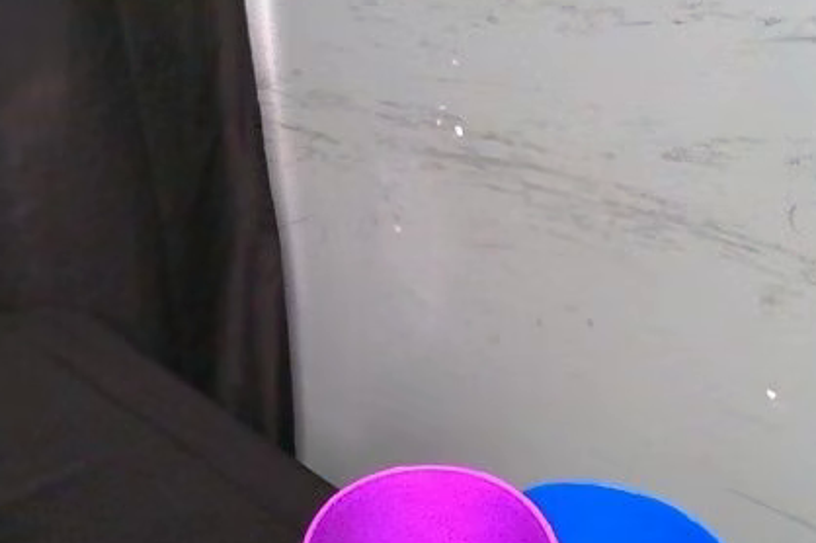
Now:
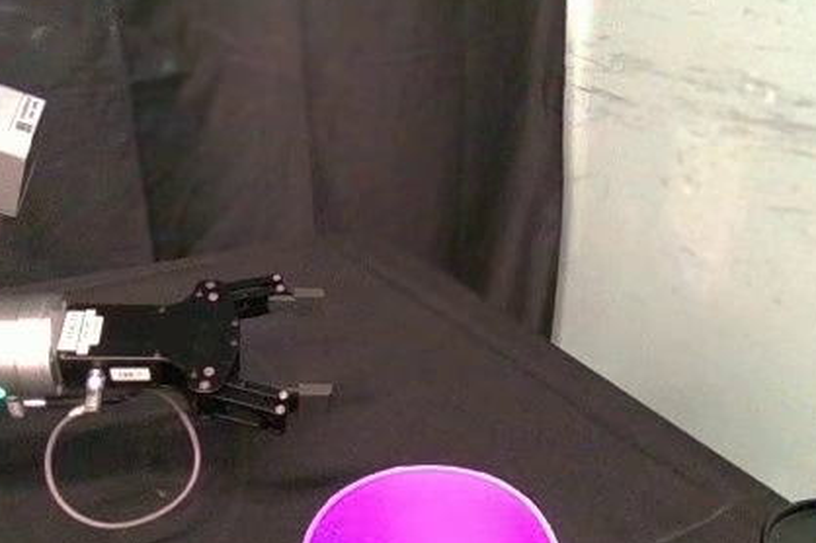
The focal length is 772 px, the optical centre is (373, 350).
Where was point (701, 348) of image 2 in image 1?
[435, 392]
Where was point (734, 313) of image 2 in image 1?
[459, 354]
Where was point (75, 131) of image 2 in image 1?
out of view
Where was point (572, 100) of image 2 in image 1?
[277, 139]
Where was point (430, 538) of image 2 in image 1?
moved
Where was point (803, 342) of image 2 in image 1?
[525, 381]
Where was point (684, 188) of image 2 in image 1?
[394, 228]
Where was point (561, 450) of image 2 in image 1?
out of view
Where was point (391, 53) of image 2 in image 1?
[48, 101]
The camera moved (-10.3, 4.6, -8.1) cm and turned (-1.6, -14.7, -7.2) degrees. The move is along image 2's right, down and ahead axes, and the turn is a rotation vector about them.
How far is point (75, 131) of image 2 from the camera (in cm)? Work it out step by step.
Same point in image 1: out of view, so can't triangulate
Depth ≈ 76.7 cm
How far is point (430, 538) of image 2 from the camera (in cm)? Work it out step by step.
Same point in image 1: it moved, so can't triangulate
Depth ≈ 16.7 cm
